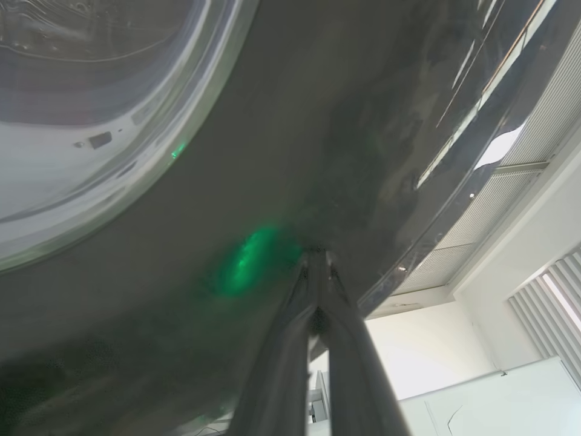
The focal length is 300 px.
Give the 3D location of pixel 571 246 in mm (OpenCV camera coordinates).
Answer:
(1759, 171, 1653)

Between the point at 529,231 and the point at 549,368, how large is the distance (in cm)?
112.0

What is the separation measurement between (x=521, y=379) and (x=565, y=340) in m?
0.886

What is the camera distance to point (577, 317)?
1.603m

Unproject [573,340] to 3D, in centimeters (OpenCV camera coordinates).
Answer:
(176.4, 76.2, 160.0)

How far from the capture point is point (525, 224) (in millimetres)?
1986

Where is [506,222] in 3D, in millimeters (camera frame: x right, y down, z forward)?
(1675, 33, 2134)

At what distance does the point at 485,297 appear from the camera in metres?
2.321

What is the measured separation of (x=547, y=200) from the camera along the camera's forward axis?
183.4 centimetres

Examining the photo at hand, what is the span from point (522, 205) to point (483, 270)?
2.127 feet

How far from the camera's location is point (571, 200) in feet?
5.465

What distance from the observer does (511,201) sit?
6.713 feet

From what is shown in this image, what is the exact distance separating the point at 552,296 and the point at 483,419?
1.196 meters

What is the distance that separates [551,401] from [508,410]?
0.211 m

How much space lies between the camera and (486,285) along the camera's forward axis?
91.19 inches

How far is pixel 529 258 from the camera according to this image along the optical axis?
1937 mm

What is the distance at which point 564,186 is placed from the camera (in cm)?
171.7
